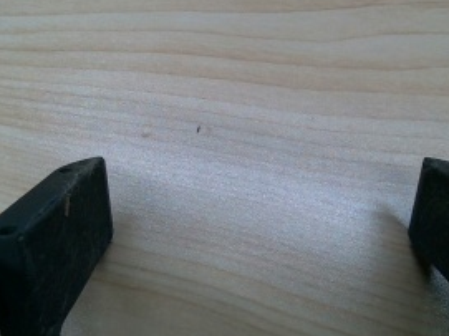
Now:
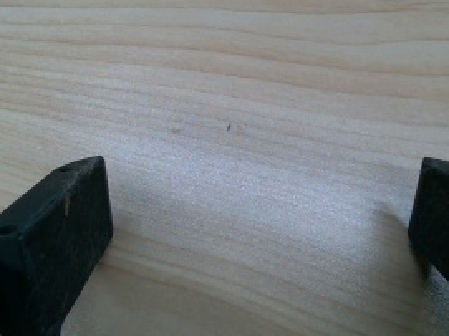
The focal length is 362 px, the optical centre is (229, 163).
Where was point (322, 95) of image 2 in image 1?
[291, 93]
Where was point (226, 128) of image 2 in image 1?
[195, 130]
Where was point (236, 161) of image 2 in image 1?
[206, 162]
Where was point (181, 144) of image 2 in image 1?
[151, 148]
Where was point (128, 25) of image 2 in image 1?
[96, 31]
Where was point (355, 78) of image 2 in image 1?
[323, 75]
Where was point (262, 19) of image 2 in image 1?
[230, 19]
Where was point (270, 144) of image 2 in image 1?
[240, 144]
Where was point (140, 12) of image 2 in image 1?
[107, 17]
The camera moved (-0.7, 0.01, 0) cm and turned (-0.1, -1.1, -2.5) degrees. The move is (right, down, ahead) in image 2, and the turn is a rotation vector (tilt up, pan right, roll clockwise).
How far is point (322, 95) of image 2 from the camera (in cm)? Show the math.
In image 1: (291, 93)
Lens distortion: small
Without the rotation = (291, 93) rotated by (0.1, 1.1, 2.5) degrees = (301, 95)
Parallax in x = 301 - 322 = -21 px
Pixels from centre = 301 - 229 = 72 px
Depth = (focal length * move right - pixels from centre * move ahead) / parallax = (362 * (-0.7) - 72 * 0) / (-21) = (-253.4 - 0) / (-21) = -253.4 / (-21) = 12.1 cm
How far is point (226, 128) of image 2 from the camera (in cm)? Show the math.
In image 1: (195, 130)
Lens distortion: small
Without the rotation = (195, 130) rotated by (0.1, 1.1, 2.5) degrees = (203, 128)
Parallax in x = 203 - 226 = -23 px
Pixels from centre = 203 - 229 = -26 px
Depth = (focal length * move right - pixels from centre * move ahead) / parallax = (362 * (-0.7) - (-26) * 0) / (-23) = (-253.4 - 0) / (-23) = -253.4 / (-23) = 11.0 cm
